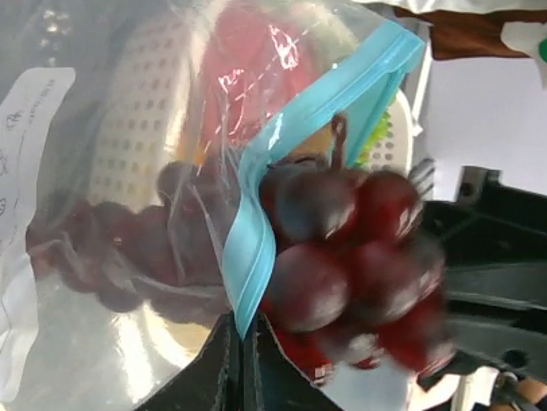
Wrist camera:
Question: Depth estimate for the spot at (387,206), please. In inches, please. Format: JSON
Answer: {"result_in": 6.2}

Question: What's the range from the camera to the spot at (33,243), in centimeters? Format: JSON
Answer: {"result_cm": 29.0}

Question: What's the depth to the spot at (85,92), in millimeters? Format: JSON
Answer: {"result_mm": 305}

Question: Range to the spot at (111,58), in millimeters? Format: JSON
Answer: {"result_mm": 318}

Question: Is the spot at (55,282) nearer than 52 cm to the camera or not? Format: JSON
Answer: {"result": true}

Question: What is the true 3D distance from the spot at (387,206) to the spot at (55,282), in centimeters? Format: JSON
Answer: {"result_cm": 22.1}

